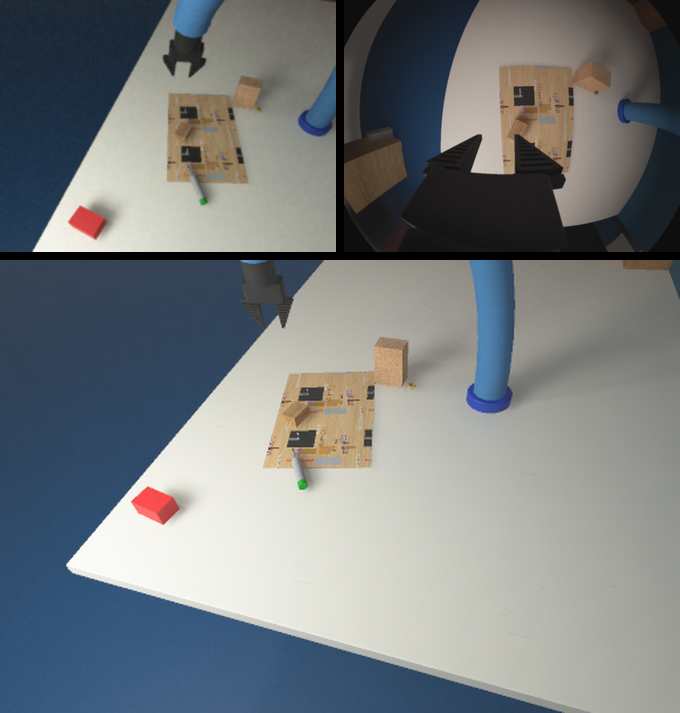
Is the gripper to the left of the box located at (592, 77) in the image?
Yes.
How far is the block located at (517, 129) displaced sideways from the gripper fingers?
Right by 2.7 cm.
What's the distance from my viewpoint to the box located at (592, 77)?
About 19.1 cm.
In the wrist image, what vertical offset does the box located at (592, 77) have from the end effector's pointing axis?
Up by 7.8 cm.
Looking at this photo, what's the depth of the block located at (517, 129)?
About 28.5 cm.
